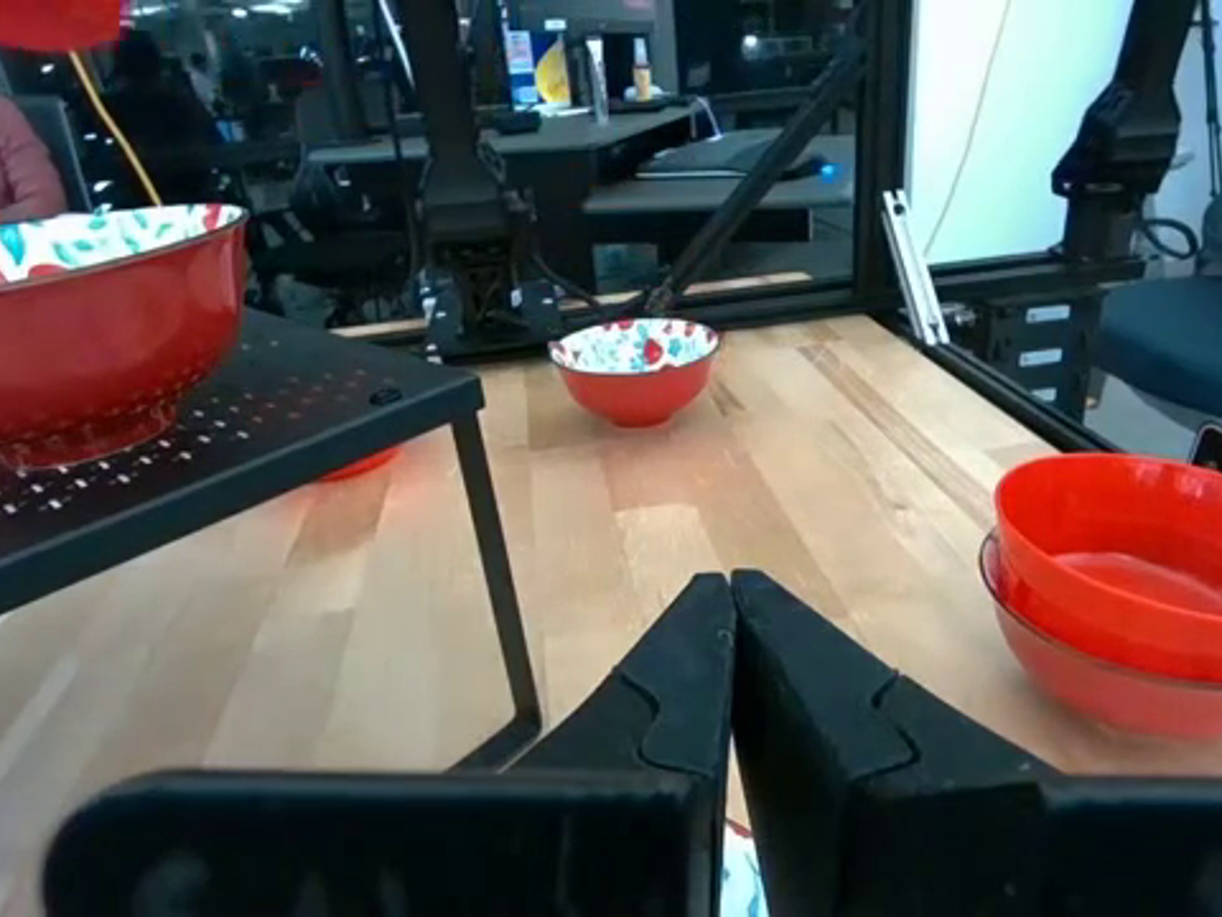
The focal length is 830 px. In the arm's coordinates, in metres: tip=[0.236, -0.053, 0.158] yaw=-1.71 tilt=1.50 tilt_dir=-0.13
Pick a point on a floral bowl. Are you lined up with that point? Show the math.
Floral bowl: pixel (29, 332)
Going straight down, the gripper lands: below the image
Gap right in the image ≈ -0.155 m
Gap up in the image ≈ 0.092 m
Image right, in the arm's axes = (cos(yaw), sin(yaw)) = (cos(-1.71), sin(-1.71)) = (-0.139, -0.990)
Image up, in the arm's axes = (-sin(yaw), cos(yaw)) = (0.990, -0.139)
Move = gap right × image right + gap up × image up = -0.155 × (-0.139, -0.990) + 0.092 × (0.990, -0.139) = (0.113, 0.141) m
Goal = tip + move = (0.236, -0.053) + (0.113, 0.141) = (0.349, 0.088) m
Distance to move = √(0.113² + 0.141²) = 0.181 m
Lined up (within 0.02 m)? 0.181 ≥ 0.02, so no
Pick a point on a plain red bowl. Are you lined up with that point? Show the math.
Plain red bowl: pixel (1195, 582)
Going straight down, the gripper lands: below the image
Gap right in the image ≈ 0.198 m
Gap up in the image ≈ 0.192 m
Image right, in the arm's axes = (cos(yaw), sin(yaw)) = (cos(-1.71), sin(-1.71)) = (-0.139, -0.990)
Image up, in the arm's axes = (-sin(yaw), cos(yaw)) = (0.990, -0.139)
Move = gap right × image right + gap up × image up = 0.198 × (-0.139, -0.990) + 0.192 × (0.990, -0.139) = (0.163, -0.223) m
Goal = tip + move = (0.236, -0.053) + (0.163, -0.223) = (0.399, -0.276) m
Distance to move = √(0.163² + (-0.223)²) = 0.276 m
Lined up (within 0.02 m)? 0.276 ≥ 0.02, so no
